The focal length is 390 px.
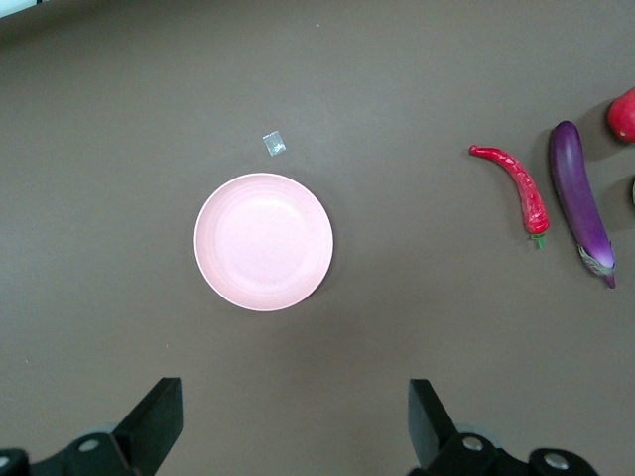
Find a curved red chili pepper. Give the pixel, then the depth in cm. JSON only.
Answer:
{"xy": [531, 200], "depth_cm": 53.8}

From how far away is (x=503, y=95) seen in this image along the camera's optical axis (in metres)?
0.54

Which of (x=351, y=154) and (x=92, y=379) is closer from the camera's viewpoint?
(x=351, y=154)

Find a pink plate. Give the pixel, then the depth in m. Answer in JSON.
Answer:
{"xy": [264, 242], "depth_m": 0.561}

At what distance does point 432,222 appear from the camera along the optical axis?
1.847ft

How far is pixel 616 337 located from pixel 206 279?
2.034ft

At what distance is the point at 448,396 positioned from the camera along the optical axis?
593 mm

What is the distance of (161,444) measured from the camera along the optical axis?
0.13m

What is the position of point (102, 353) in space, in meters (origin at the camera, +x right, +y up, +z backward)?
(-0.339, -0.173, -0.594)

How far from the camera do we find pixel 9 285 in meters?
0.58

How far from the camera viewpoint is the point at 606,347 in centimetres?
58.1

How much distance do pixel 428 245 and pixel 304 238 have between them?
18.3 centimetres

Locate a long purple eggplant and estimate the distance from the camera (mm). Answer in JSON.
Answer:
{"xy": [582, 203], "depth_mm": 528}

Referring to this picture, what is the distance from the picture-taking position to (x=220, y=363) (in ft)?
1.94

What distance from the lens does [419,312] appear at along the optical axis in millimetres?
578

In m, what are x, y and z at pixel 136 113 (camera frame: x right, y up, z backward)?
(-0.266, 0.186, -0.550)

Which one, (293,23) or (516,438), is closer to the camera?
(293,23)

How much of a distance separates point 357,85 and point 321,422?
20.13 inches

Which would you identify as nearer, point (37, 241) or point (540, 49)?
point (540, 49)

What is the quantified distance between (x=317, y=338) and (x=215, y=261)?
0.19 m
